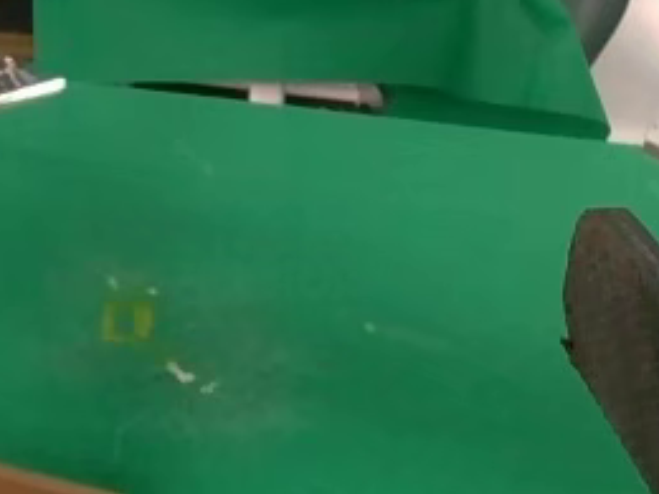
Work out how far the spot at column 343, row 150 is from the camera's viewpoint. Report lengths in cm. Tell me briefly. The depth is 87.8 cm.
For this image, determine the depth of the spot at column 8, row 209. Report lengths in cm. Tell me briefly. It's 75.3 cm away.
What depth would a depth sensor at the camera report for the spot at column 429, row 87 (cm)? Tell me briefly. 150.9 cm or so.
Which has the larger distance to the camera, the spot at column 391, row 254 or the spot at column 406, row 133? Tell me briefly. The spot at column 406, row 133 is farther.
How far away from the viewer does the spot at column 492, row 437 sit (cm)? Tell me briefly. Estimated at 65.8 cm.
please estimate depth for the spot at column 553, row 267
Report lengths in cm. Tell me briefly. Close to 79.6 cm.
